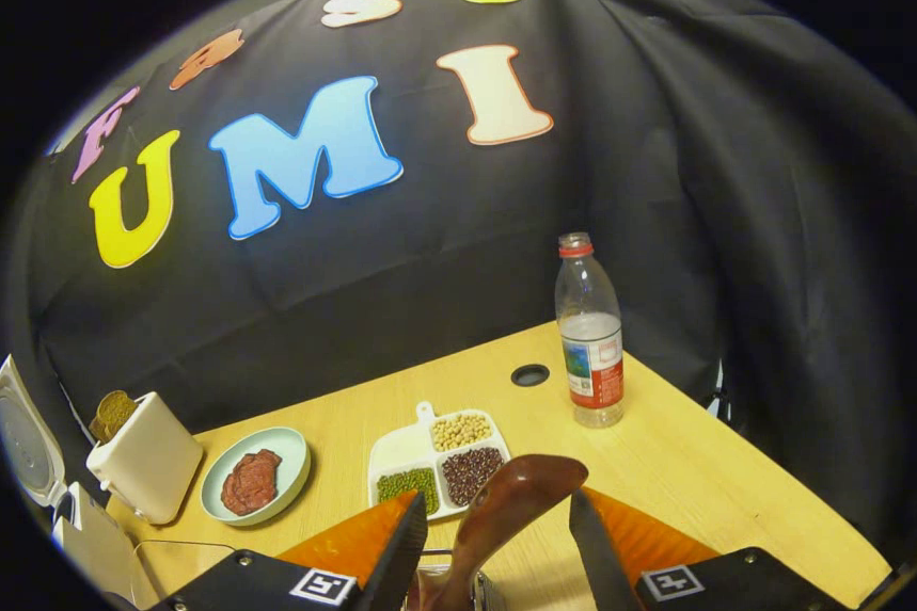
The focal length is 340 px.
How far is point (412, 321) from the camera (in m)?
0.603
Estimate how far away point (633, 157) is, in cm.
50.7
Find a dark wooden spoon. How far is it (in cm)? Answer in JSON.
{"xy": [538, 484], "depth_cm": 9.7}
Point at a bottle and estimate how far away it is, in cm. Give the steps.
Pixel: (585, 298)
Endpoints: (560, 334), (620, 324)
Apparent size = sqrt((620 - 560)**2 + (334 - 324)**2) = 61 px
Actual size ~ 5.5 cm
Distance = focal length * actual size / apparent size = 340 * 5.5 / 61 = 30.7 cm
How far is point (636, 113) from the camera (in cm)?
46.4
